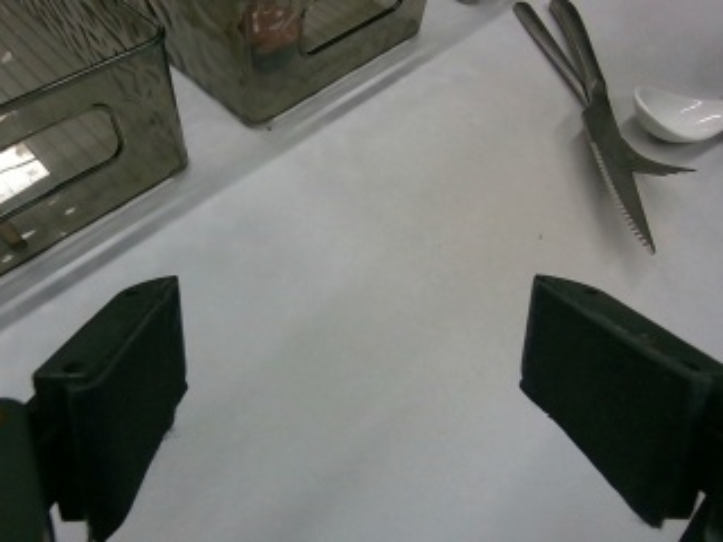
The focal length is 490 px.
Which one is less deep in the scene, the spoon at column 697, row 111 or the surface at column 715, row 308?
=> surface at column 715, row 308
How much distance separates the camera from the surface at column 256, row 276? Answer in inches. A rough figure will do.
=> 9
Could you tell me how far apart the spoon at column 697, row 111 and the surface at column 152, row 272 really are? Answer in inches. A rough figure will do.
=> 13
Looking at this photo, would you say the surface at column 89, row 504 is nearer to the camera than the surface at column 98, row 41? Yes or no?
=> Yes
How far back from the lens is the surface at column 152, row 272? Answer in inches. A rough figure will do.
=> 9
